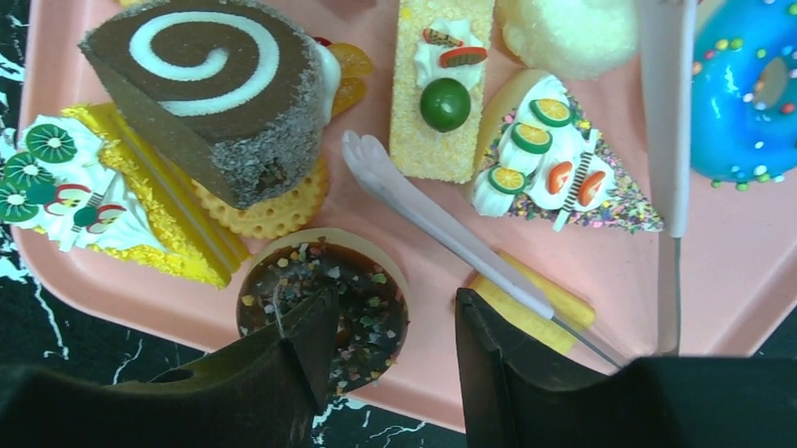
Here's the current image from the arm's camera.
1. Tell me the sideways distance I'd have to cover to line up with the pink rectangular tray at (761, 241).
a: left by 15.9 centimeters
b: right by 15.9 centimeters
b
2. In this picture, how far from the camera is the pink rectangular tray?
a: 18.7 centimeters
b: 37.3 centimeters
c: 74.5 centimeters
a
